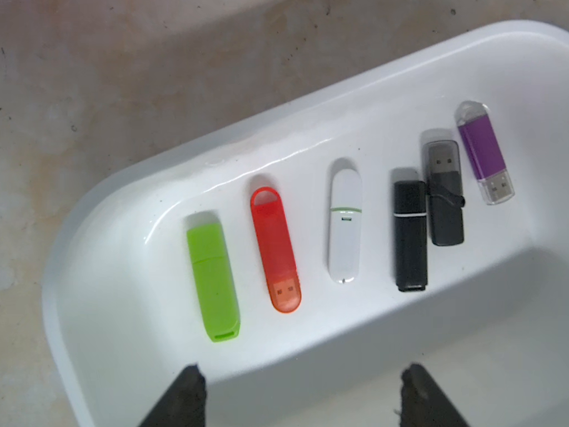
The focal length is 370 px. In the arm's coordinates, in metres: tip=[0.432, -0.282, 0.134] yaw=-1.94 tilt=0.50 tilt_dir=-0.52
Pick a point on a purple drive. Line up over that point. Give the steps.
Purple drive: at (473, 117)
Going straight down, the gripper lands at: (301, 275)
Offset right in the image ≈ 0.097 m
Offset up in the image ≈ 0.080 m
Image right, in the arm's axes = (cos(yaw), sin(yaw)) = (cos(-1.94), sin(-1.94)) = (-0.361, -0.933)
Image up, in the arm's axes = (-sin(yaw), cos(yaw)) = (0.933, -0.361)
Move = offset right × image right + offset up × image up = 0.097 × (-0.361, -0.933) + 0.080 × (0.933, -0.361) = (0.040, -0.119) m
Goal = tip + move = (0.432, -0.282) + (0.040, -0.119) = (0.472, -0.401) m
Distance to move = √(0.040² + (-0.119)²) = 0.126 m
Lined up to begin with (within 0.02 m)? 0.126 ≥ 0.02, so no
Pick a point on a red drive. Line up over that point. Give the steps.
Red drive: at (269, 217)
Going straight down, the gripper lands at: (301, 275)
Offset right in the image ≈ -0.017 m
Offset up in the image ≈ 0.029 m
Image right, in the arm's axes = (cos(yaw), sin(yaw)) = (cos(-1.94), sin(-1.94)) = (-0.361, -0.933)
Image up, in the arm's axes = (-sin(yaw), cos(yaw)) = (0.933, -0.361)
Move = offset right × image right + offset up × image up = -0.017 × (-0.361, -0.933) + 0.029 × (0.933, -0.361) = (0.033, 0.005) m
Goal = tip + move = (0.432, -0.282) + (0.033, 0.005) = (0.465, -0.277) m
Distance to move = √(0.033² + 0.005²) = 0.033 m
Lined up to begin with (within 0.02 m)? 0.033 ≥ 0.02, so no
